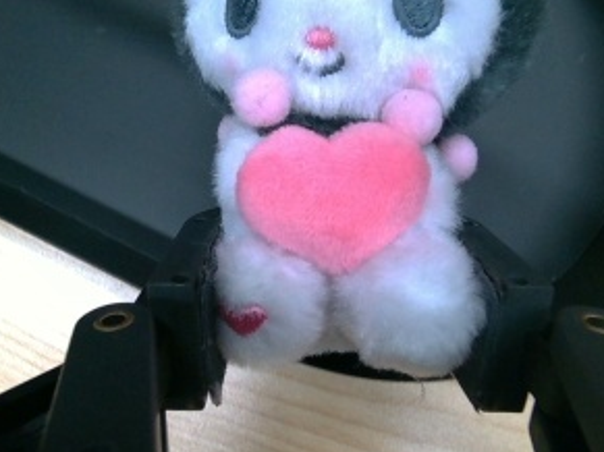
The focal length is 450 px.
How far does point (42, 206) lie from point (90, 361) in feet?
0.29

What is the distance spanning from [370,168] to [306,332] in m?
0.03

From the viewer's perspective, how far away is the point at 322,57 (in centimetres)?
6.4

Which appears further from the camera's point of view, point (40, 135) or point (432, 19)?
point (40, 135)

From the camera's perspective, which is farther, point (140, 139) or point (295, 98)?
point (140, 139)

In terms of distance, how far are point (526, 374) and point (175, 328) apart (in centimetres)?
5.7

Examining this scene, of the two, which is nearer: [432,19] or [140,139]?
[432,19]

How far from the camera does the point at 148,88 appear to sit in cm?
13.9

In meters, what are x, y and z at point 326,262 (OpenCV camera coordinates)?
(0.003, 0.005, 0.063)

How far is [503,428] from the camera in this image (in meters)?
0.14

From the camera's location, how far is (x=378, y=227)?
0.198 feet

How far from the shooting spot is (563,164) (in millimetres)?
136

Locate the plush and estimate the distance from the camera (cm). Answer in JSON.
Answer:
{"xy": [341, 198], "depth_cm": 6.0}

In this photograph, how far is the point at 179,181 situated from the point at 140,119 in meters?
0.02

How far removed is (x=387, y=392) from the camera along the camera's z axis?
137 millimetres

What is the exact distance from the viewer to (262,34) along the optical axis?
0.07m

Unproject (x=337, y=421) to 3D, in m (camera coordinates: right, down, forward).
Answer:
(0.011, 0.060, 0.137)

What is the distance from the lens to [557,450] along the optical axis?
62 mm
